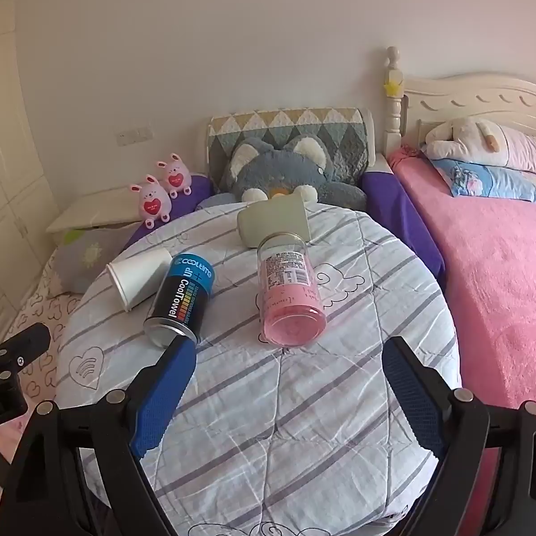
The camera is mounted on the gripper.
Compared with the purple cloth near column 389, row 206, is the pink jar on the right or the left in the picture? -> Left
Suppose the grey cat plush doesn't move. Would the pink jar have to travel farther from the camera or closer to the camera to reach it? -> Farther
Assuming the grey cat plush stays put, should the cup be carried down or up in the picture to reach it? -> Up
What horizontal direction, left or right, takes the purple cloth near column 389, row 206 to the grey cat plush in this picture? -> Left
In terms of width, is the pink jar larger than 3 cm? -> Yep
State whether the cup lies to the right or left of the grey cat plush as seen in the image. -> Left
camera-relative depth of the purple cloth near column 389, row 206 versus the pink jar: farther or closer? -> Farther
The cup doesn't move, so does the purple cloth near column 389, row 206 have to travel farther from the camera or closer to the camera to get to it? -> Closer
